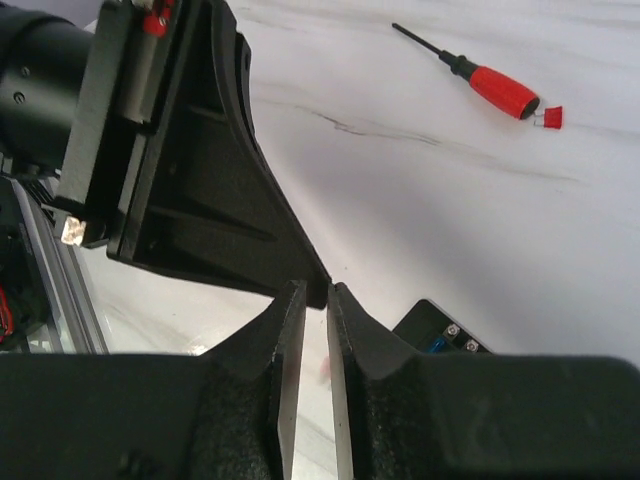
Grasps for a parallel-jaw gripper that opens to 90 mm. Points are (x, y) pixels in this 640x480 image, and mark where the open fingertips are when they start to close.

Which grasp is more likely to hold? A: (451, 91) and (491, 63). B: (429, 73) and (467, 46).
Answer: A

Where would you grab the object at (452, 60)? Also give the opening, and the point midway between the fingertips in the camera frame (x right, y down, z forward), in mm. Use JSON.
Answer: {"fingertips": [[465, 110], [528, 77]], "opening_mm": 58, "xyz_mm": [144, -123, 322]}

